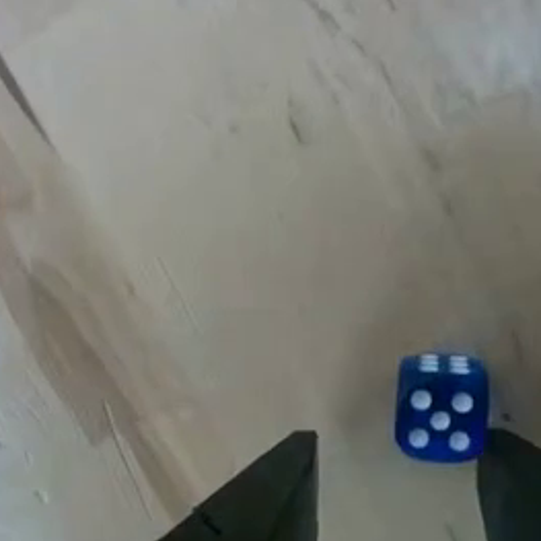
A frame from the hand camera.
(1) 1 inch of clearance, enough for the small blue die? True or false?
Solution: True.
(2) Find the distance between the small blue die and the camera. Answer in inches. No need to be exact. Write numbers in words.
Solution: Four inches.
